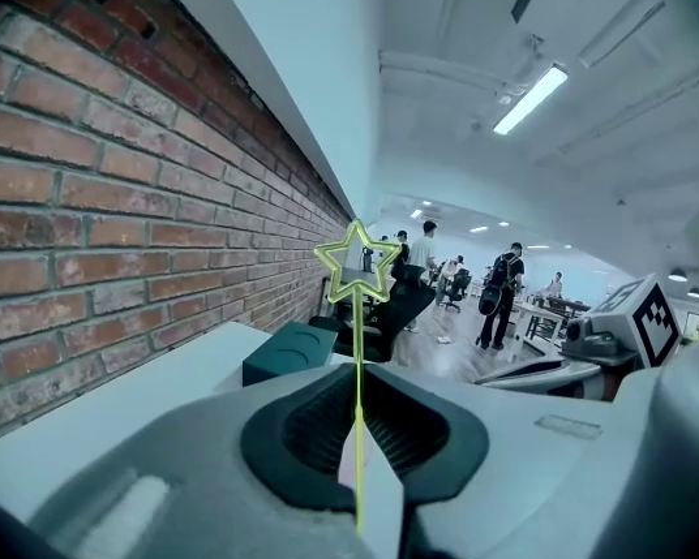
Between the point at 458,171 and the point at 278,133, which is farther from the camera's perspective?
the point at 458,171

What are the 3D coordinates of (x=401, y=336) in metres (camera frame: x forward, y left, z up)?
(2.659, -0.718, -0.809)

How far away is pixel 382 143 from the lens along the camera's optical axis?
2.67 m

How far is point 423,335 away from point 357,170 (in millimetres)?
2464

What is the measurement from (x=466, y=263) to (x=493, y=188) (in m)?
1.80

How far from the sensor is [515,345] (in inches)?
111.06

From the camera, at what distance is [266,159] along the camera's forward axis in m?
0.57

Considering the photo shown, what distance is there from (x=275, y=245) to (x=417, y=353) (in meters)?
2.10

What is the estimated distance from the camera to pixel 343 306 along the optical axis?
5.410 feet

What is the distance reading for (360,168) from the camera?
1.60m

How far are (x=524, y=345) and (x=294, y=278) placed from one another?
4172 millimetres

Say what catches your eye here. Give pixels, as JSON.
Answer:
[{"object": "stick", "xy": [359, 370]}]

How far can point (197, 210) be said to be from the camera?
0.38 metres

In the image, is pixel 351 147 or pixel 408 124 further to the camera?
pixel 408 124

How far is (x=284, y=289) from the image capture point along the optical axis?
101.2 centimetres

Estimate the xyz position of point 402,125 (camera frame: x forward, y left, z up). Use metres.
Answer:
(2.419, -0.790, 2.310)

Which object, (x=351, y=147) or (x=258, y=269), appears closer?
(x=258, y=269)

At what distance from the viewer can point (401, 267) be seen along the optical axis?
62.03 inches
